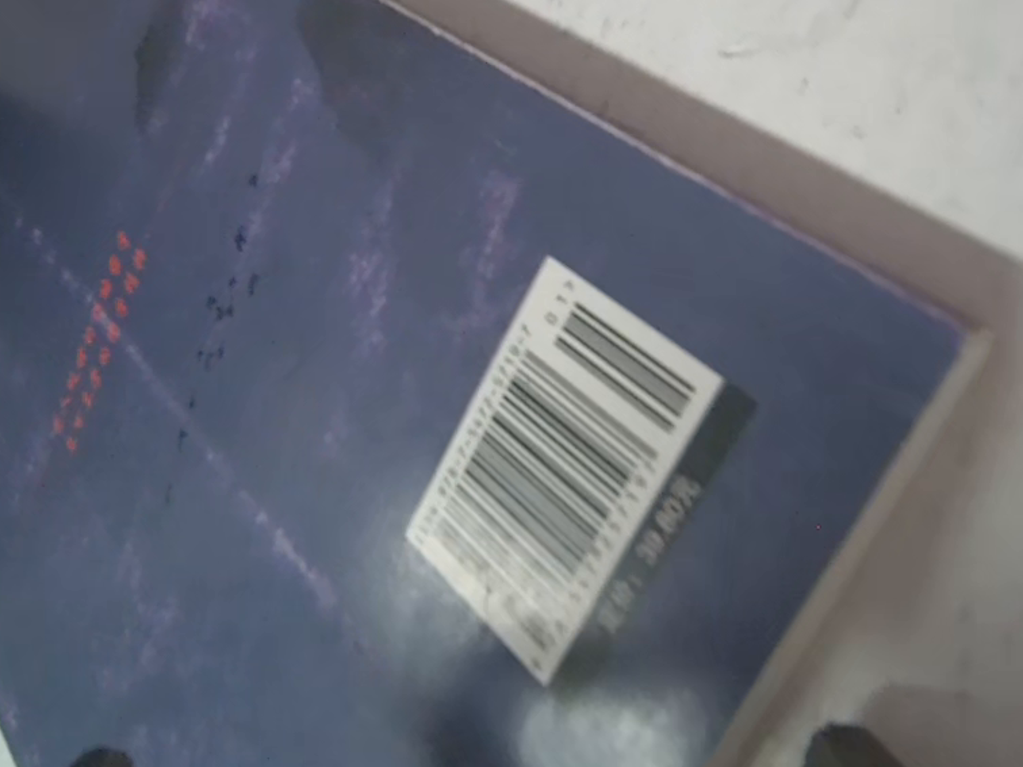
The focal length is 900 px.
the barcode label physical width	2.4 cm
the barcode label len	3.8 cm
